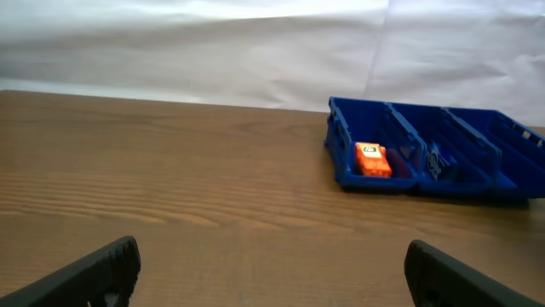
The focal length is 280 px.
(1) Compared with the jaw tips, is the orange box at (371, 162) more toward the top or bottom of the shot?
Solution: Top
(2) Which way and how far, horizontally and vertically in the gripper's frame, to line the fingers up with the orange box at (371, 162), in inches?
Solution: Right by 5.0 inches, then down by 4.1 inches
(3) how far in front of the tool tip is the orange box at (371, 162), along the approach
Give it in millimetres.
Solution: 269 millimetres
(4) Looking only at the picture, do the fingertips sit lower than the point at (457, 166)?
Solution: Yes
